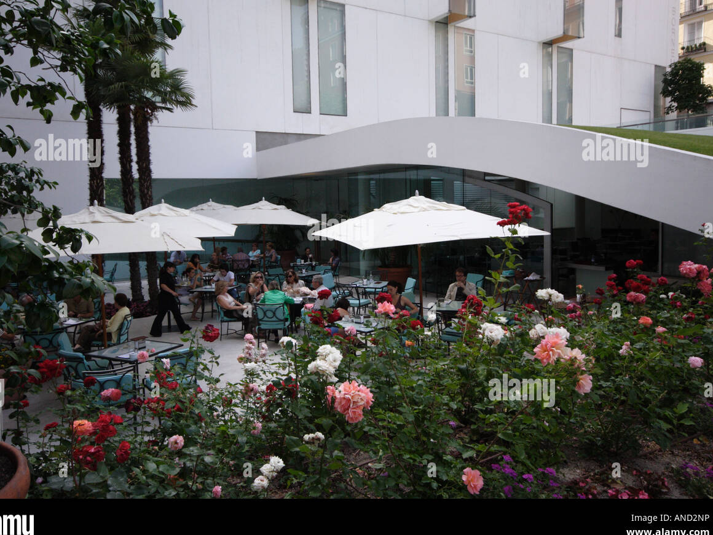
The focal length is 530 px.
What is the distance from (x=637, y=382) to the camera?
3.80 m

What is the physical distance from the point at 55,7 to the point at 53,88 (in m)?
0.48

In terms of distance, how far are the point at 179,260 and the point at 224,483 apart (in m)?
14.3

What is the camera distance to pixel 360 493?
310cm

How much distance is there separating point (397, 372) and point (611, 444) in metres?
1.55

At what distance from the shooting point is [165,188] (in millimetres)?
18678

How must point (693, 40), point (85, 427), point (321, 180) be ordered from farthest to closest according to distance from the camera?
1. point (693, 40)
2. point (321, 180)
3. point (85, 427)

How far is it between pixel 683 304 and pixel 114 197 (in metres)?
18.2

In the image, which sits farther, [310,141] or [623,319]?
[310,141]

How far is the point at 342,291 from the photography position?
11.6 m

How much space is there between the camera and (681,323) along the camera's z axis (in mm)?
4623

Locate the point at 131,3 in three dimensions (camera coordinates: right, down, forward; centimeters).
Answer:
(-113, -133, 261)

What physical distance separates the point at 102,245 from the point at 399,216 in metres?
4.48

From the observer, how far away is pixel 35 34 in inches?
89.7

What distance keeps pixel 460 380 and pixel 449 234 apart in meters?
4.02

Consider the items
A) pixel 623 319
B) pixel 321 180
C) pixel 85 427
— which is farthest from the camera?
pixel 321 180

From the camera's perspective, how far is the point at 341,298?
9599mm

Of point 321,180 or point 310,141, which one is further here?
point 321,180

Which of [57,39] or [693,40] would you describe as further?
[693,40]

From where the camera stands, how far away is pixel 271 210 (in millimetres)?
14172

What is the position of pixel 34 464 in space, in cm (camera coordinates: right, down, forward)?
(-190, 116, 307)

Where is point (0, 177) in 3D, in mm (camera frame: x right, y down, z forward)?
(-2617, -662, 3790)

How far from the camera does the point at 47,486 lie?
2706 millimetres
